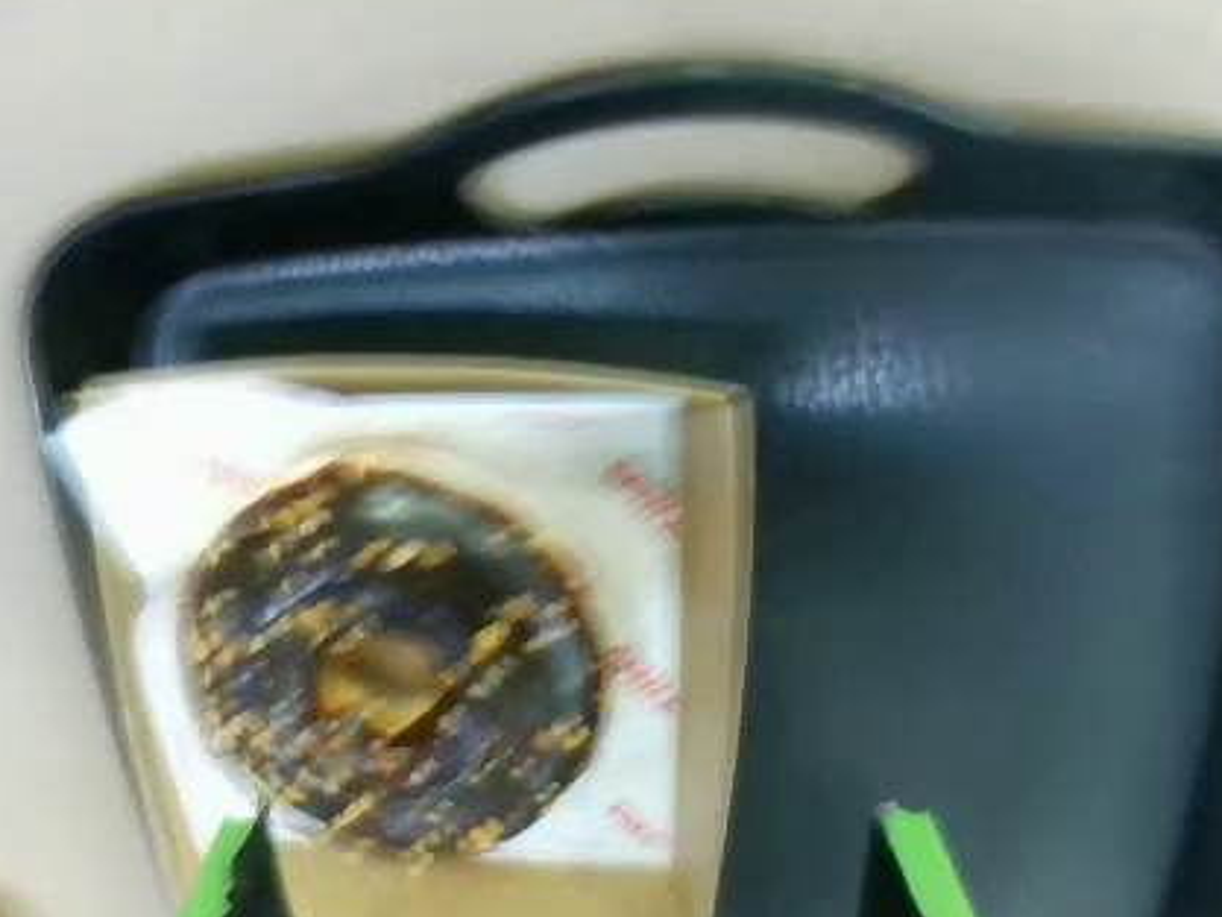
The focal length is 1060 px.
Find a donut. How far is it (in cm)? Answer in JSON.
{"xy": [391, 654], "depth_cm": 20.9}
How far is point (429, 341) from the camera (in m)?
0.220
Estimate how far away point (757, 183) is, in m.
0.199
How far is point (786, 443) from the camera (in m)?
0.220
